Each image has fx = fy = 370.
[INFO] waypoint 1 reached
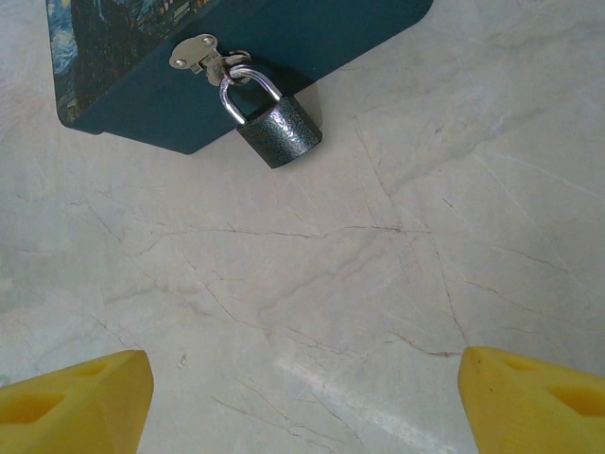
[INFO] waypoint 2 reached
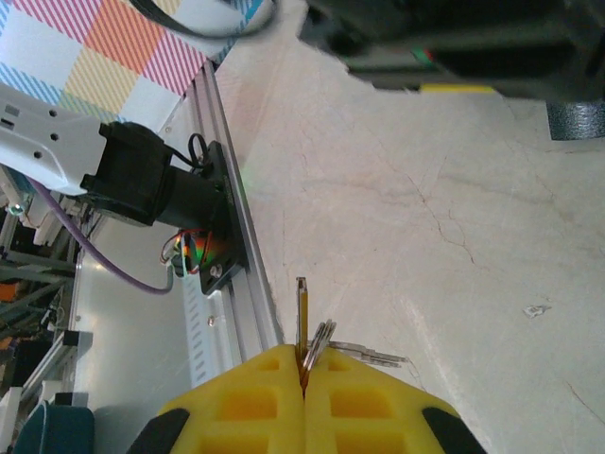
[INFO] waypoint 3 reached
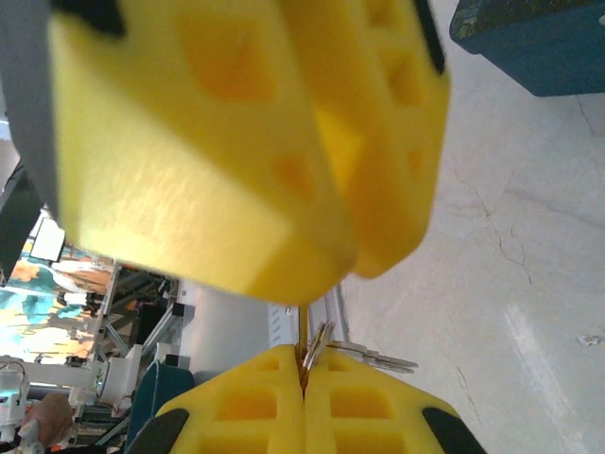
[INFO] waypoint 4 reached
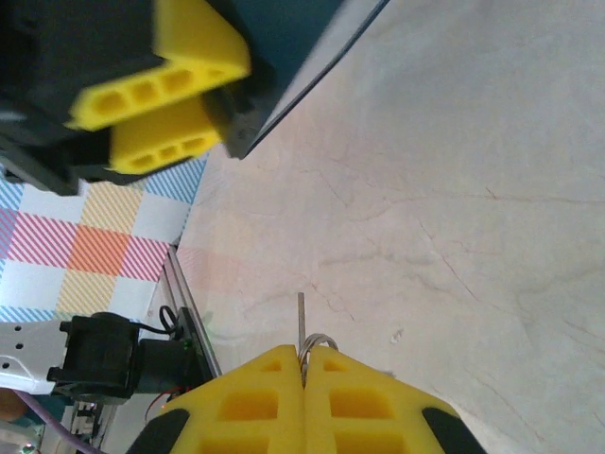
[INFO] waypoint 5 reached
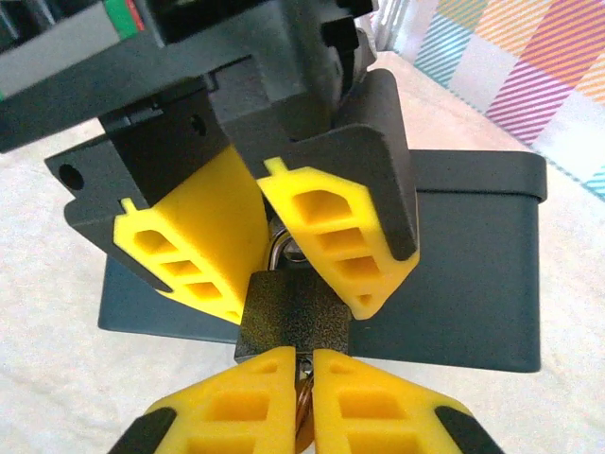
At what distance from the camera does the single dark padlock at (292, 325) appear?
roughly 99 mm
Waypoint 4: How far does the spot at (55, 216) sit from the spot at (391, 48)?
roughly 606 mm
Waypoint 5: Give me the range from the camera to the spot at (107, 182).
roughly 77 mm
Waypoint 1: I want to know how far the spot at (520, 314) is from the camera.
roughly 136 mm
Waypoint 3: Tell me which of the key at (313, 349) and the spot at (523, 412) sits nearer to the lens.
the key at (313, 349)
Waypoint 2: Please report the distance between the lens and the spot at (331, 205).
roughly 297 mm
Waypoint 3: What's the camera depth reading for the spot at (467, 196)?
roughly 252 mm
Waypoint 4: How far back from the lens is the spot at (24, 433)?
roughly 1116 mm
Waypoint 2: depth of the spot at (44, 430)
roughly 467 mm
